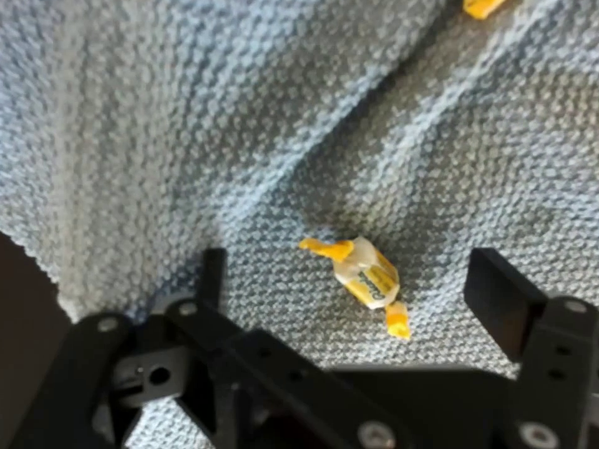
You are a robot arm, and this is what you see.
How far into the scene is the spot at pixel (242, 417), counting from the camera, in cm? -> 10
Give me the range from the camera to the blue towel seen at (238, 125). (in cm) -> 13
What depth does the camera see the spot at pixel (123, 118) at, in cm? -> 11
